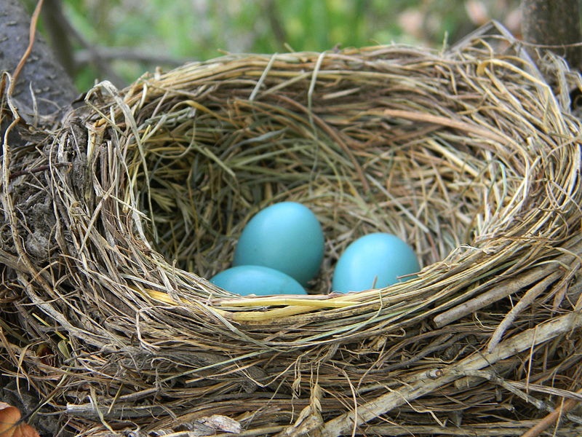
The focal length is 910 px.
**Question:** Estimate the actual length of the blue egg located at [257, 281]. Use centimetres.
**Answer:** 2.6 centimetres

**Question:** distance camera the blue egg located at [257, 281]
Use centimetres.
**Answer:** 25.4 centimetres

